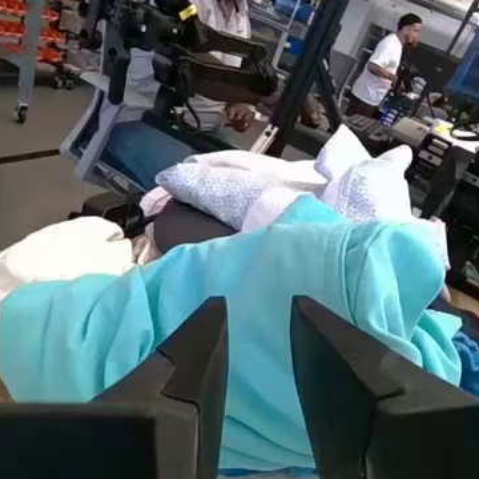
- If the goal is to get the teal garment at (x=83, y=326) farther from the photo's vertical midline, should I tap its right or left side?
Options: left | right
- right
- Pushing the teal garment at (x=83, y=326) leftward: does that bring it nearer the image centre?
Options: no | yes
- no
